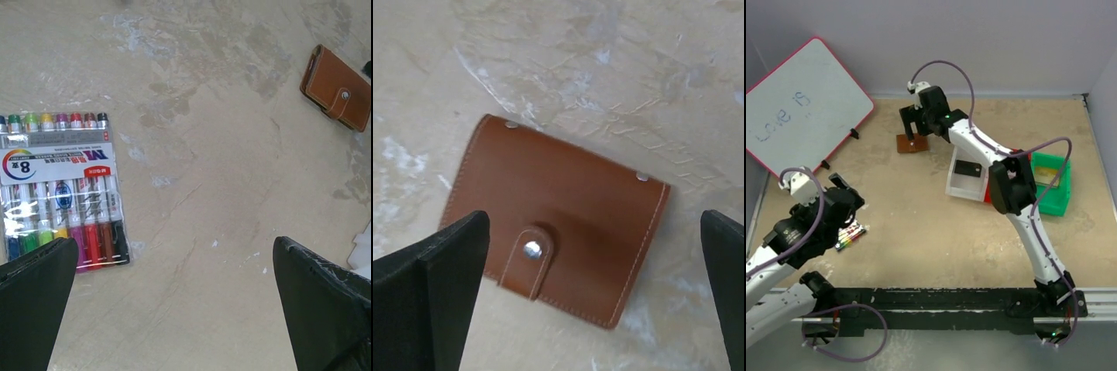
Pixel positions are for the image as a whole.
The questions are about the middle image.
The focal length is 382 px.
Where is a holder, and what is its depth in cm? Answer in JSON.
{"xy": [558, 215], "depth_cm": 18.6}
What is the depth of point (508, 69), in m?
0.21
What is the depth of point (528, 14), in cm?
20.5
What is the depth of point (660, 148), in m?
0.20
